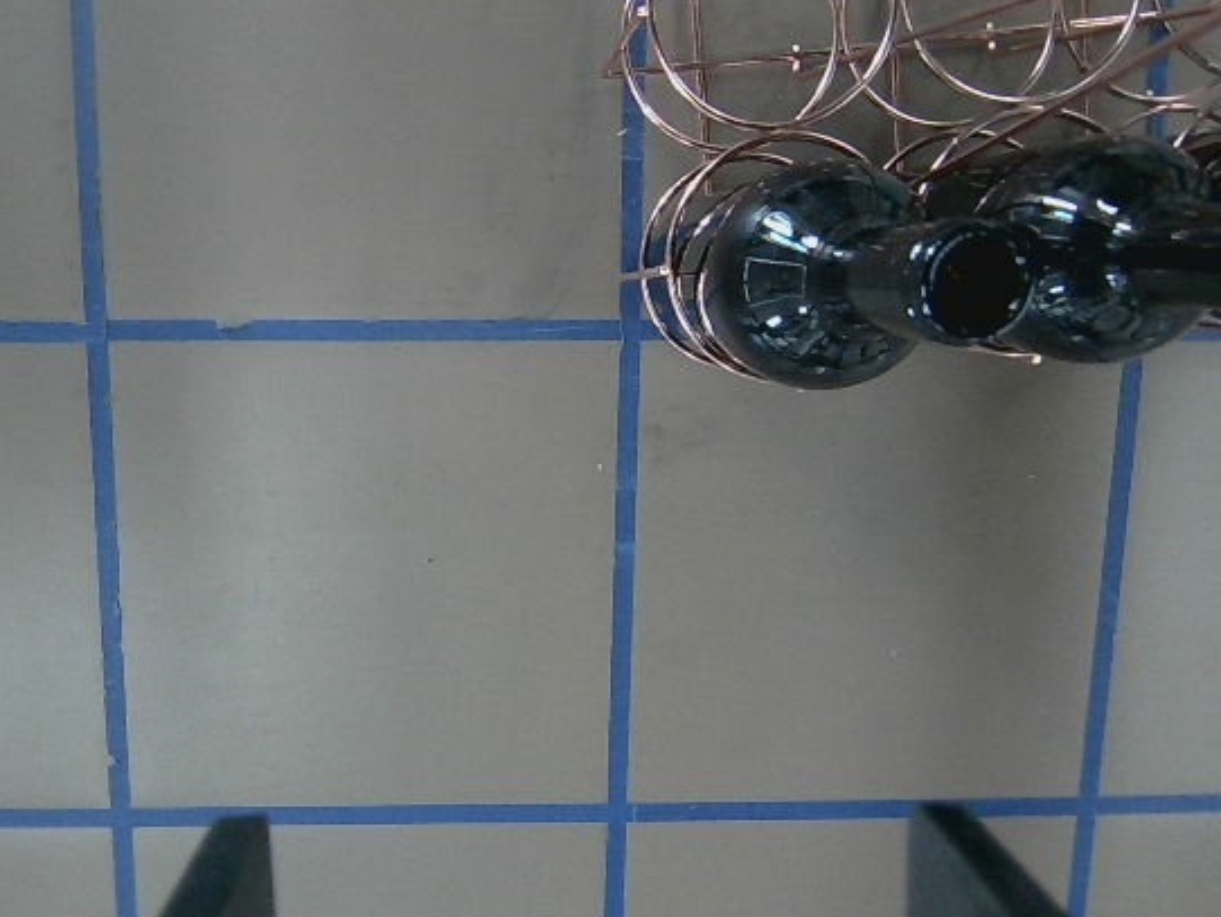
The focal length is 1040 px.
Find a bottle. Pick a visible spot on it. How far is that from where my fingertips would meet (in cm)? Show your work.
Where the fingertips would meet: pixel (584, 831), depth ~ 16.0 cm
Bottle: pixel (823, 276), depth ~ 30.3 cm
Ahead = object depth - fingertip depth = 30.3 - 16.0 = 14.3 cm
Right of the fingertips ~ 7.9 cm
Down from the fingertips ~ -10.8 cm
Total distance = sqrt(ahead**2 + right**2 + down**2) = sqrt(14.3**2 + 7.9**2 + (-10.8)**2) = 19.6 cm
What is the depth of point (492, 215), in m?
0.47
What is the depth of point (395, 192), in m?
0.47
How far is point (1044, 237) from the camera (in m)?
0.30
